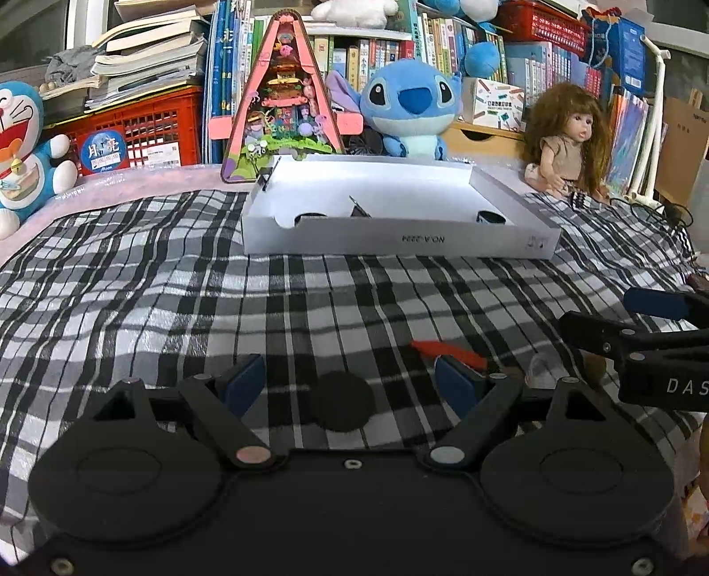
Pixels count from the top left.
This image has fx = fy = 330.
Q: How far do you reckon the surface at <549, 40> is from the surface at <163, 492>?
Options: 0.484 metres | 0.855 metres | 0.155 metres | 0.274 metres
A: 0.855 metres
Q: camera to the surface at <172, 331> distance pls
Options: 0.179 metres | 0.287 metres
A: 0.179 metres
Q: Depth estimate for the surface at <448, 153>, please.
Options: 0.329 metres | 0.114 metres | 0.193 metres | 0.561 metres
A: 0.561 metres
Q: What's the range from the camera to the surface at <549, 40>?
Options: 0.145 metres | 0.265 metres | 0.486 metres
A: 0.486 metres
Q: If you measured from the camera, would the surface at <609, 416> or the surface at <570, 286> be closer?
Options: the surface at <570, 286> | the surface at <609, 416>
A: the surface at <609, 416>
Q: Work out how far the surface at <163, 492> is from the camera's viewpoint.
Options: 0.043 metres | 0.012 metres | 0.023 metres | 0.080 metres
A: 0.043 metres
